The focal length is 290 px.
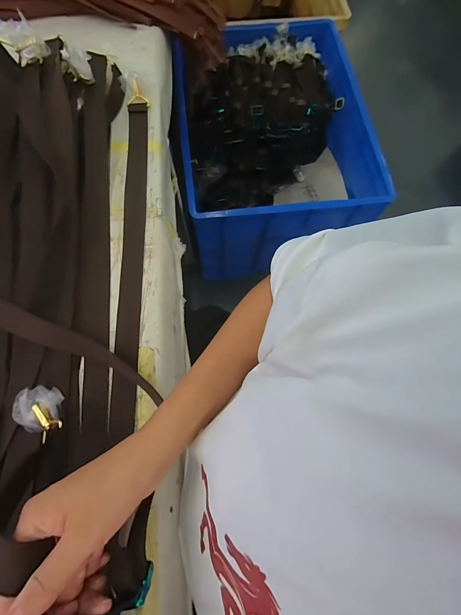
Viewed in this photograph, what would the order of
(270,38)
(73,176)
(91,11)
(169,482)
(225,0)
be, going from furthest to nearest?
(225,0), (270,38), (91,11), (73,176), (169,482)

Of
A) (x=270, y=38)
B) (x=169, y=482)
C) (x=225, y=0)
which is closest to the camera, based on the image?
(x=169, y=482)

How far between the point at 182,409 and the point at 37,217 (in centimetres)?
38.3

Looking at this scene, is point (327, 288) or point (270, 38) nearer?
point (327, 288)

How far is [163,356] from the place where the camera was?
41.7cm

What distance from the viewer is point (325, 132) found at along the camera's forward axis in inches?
42.24

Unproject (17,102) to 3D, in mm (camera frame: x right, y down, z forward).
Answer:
(-340, -327, 470)

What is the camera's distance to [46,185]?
463 mm

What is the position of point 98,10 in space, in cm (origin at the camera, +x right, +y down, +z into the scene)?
(-28.3, -63.3, 62.9)

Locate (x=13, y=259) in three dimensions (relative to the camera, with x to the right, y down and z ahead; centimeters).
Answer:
(-32.0, -7.0, 43.4)

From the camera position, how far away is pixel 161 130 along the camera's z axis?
1.824ft

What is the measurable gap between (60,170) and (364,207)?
2.655ft

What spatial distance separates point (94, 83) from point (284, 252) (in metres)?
0.478

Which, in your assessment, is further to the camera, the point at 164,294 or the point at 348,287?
the point at 164,294

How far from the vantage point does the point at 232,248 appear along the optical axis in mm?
1031

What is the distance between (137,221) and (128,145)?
0.541 feet

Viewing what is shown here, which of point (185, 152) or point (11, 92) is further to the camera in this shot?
point (185, 152)

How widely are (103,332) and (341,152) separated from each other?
3.431 feet

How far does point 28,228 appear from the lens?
44.5 centimetres

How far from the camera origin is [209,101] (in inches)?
43.28

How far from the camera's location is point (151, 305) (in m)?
0.439

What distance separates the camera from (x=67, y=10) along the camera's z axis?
0.630 m

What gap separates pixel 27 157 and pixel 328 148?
0.995 meters
